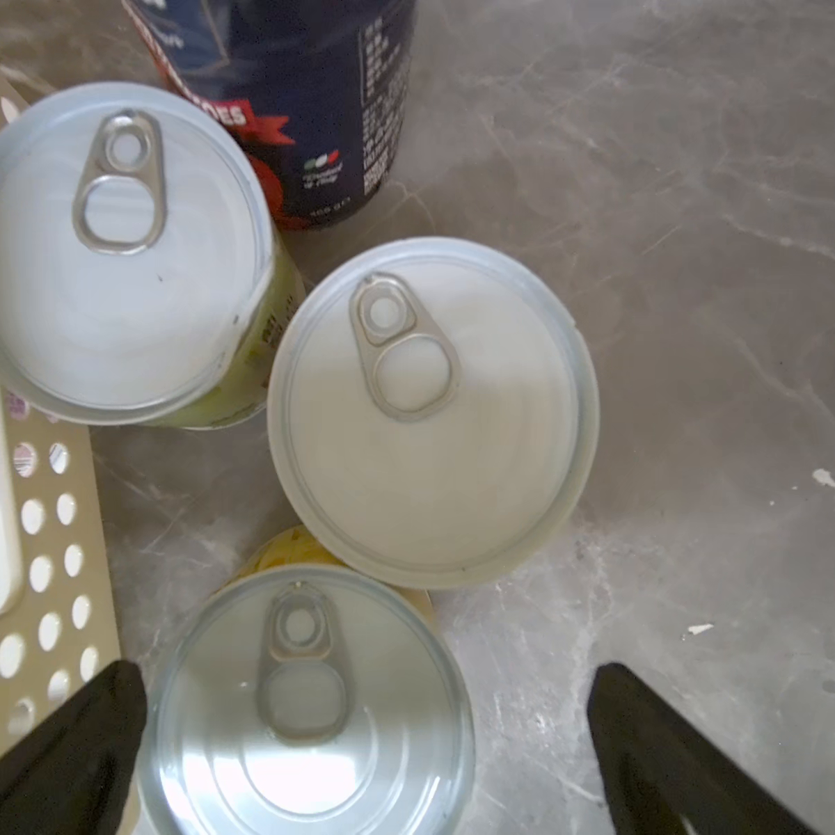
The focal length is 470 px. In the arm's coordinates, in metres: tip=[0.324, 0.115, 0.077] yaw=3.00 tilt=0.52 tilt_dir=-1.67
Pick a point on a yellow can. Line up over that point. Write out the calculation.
Yellow can: at (303, 723)
Where the gripper would land: (362, 662)
Offset right in the picture: about -0.013 m
Offset up in the picture: about -0.013 m
Picture right, in the arm's axes = (cos(yaw), sin(yaw)) = (cos(3.00), sin(3.00)) = (-0.990, 0.141)
Picture up, in the arm's axes = (-sin(yaw), cos(yaw)) = (-0.141, -0.990)
Move = offset right * picture right + offset up * picture up = -0.013 * (-0.990, 0.141) + (-0.013) * (-0.141, -0.990) = (0.015, 0.011) m
Target = tip + move = (0.324, 0.115) + (0.015, 0.011) = (0.339, 0.126) m
Length of the move = sqrt(0.015^2 + 0.011^2) = 0.019 m
Lined up already (within 0.02 m)? 0.019 < 0.02, so yes
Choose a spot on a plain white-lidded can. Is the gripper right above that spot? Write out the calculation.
Plain white-lidded can: at (432, 412)
Where the gripper would land: (362, 662)
Offset right in the picture: about 0.016 m
Offset up in the picture: about 0.053 m
Picture right, in the arm's axes = (cos(yaw), sin(yaw)) = (cos(3.00), sin(3.00)) = (-0.990, 0.141)
Picture up, in the arm's axes = (-sin(yaw), cos(yaw)) = (-0.141, -0.990)
Move = offset right * picture right + offset up * picture up = 0.016 * (-0.990, 0.141) + 0.053 * (-0.141, -0.990) = (-0.023, -0.050) m
Target = tip + move = (0.324, 0.115) + (-0.023, -0.050) = (0.301, 0.065) m
Length of the move = sqrt((-0.023)^2 + (-0.050)^2) = 0.055 m
Lined up (within 0.02 m)? 0.055 >= 0.02, so no
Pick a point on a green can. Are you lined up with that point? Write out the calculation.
Green can: at (116, 252)
Where the gripper would land: (362, 662)
Offset right in the picture: about -0.059 m
Offset up in the picture: about 0.088 m
Picture right, in the arm's axes = (cos(yaw), sin(yaw)) = (cos(3.00), sin(3.00)) = (-0.990, 0.141)
Picture up, in the arm's axes = (-sin(yaw), cos(yaw)) = (-0.141, -0.990)
Move = offset right * picture right + offset up * picture up = -0.059 * (-0.990, 0.141) + 0.088 * (-0.141, -0.990) = (0.046, -0.095) m
Target = tip + move = (0.324, 0.115) + (0.046, -0.095) = (0.370, 0.020) m
Length of the move = sqrt(0.046^2 + (-0.095)^2) = 0.106 m
Lined up (within 0.02 m)? 0.106 >= 0.02, so no
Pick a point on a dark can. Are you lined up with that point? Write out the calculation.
Dark can: at (311, 108)
Where the gripper would land: (362, 662)
Offset right in the picture: about -0.013 m
Offset up in the picture: about 0.118 m
Picture right, in the arm's axes = (cos(yaw), sin(yaw)) = (cos(3.00), sin(3.00)) = (-0.990, 0.141)
Picture up, in the arm's axes = (-sin(yaw), cos(yaw)) = (-0.141, -0.990)
Move = offset right * picture right + offset up * picture up = -0.013 * (-0.990, 0.141) + 0.118 * (-0.141, -0.990) = (-0.004, -0.119) m
Target = tip + move = (0.324, 0.115) + (-0.004, -0.119) = (0.320, -0.004) m
Length of the move = sqrt((-0.004)^2 + (-0.119)^2) = 0.119 m
Lined up (within 0.02 m)? 0.119 >= 0.02, so no
